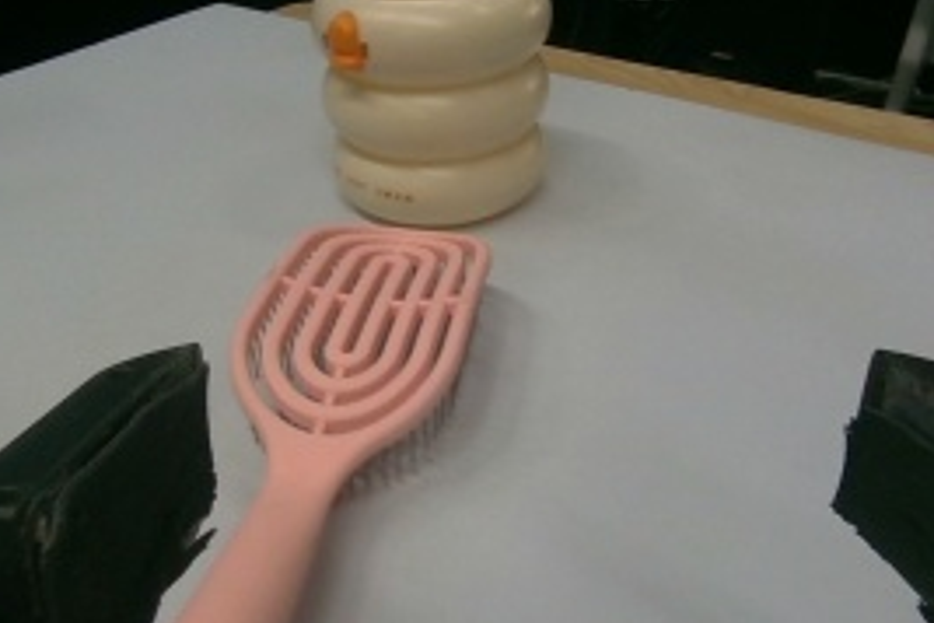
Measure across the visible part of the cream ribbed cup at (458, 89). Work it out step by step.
Physical span: about 9.7 cm
Opposite edges: (323, 89), (547, 89)
Span in the image = 547 - 323 = 224 px
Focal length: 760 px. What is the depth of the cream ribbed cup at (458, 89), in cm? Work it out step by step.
Depth = focal length * physical span / span in the image = 760 * 9.7 / 224 = 32.9 cm
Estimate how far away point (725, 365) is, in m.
0.27
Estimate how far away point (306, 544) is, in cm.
19.1
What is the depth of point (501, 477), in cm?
23.2
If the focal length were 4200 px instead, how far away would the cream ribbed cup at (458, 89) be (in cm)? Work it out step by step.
Depth = focal length * physical span / span in the image = 4200 * 9.7 / 224 = 181.9 cm
